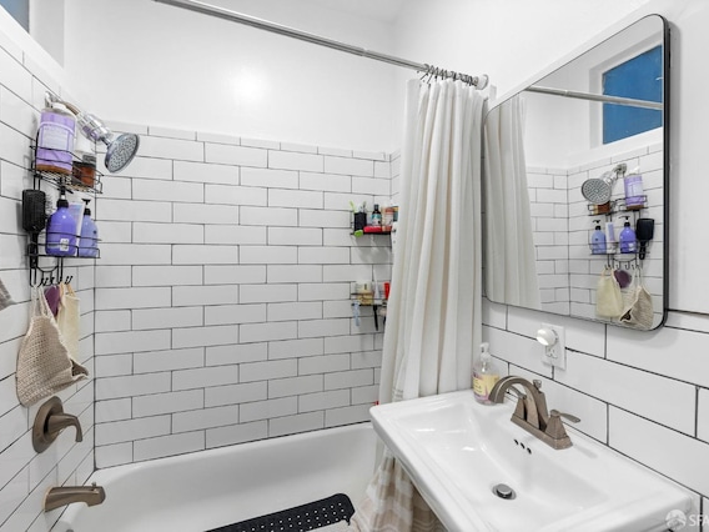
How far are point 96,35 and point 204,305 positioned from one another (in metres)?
1.39

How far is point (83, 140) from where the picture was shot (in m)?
1.20

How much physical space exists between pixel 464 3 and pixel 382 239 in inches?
46.8

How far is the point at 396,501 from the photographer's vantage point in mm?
1177

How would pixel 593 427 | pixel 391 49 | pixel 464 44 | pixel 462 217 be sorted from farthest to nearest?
pixel 391 49 > pixel 464 44 > pixel 462 217 > pixel 593 427

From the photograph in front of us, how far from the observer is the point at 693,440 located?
27.8 inches

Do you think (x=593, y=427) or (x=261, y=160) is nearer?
(x=593, y=427)

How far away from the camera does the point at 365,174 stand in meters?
2.02

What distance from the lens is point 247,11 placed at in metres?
1.84

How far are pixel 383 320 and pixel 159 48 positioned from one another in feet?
6.20

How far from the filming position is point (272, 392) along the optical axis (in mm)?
1850

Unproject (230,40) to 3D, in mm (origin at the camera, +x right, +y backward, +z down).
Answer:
(-671, -1792, -1214)

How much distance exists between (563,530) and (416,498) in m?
0.68

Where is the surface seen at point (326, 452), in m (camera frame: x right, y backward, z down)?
(-0.16, -1.91, 1.06)

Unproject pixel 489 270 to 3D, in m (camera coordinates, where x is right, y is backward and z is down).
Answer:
(0.52, -1.28, 0.02)

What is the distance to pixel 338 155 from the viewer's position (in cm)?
196

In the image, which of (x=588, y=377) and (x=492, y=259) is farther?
(x=492, y=259)

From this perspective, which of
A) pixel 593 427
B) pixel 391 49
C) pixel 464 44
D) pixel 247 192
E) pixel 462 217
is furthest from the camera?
pixel 391 49

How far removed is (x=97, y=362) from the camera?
157cm

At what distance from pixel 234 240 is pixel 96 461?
1223 millimetres

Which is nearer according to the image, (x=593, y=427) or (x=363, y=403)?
(x=593, y=427)

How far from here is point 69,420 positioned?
1.16 meters

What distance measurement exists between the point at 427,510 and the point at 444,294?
0.76 m
